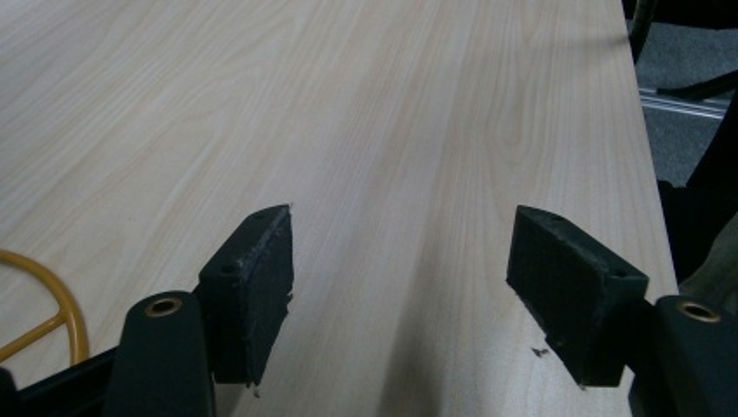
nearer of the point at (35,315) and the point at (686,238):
point at (35,315)
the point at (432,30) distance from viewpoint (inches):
10
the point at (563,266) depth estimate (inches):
3
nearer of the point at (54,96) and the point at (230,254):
point at (230,254)
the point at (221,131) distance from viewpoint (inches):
8
